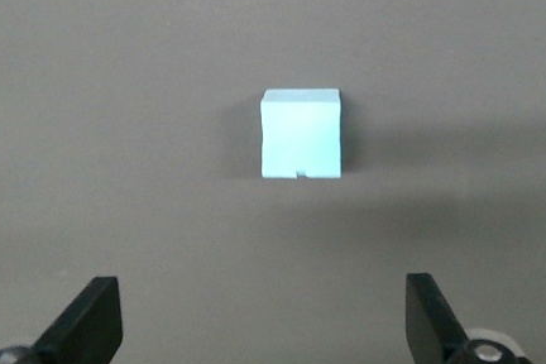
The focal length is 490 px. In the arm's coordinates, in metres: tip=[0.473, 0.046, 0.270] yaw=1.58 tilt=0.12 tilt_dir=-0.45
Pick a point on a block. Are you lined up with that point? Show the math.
Block: pixel (298, 116)
Going straight down, the gripper lands at: (295, 155)
Gap right in the image ~ 0.002 m
Gap up in the image ~ 0.028 m
Image right, in the arm's axes = (cos(yaw), sin(yaw)) = (cos(1.58), sin(1.58)) = (-0.009, 1.000)
Image up, in the arm's axes = (-sin(yaw), cos(yaw)) = (-1.000, -0.009)
Move = gap right * image right + gap up * image up = 0.002 * (-0.009, 1.000) + 0.028 * (-1.000, -0.009) = (-0.028, 0.002) m
New position = tip + move = (0.473, 0.046) + (-0.028, 0.002) = (0.445, 0.048) m
Length of the move = sqrt((-0.028)**2 + 0.002**2) = 0.028 m
Lined up (within 0.02 m)? 0.028 >= 0.02, so no
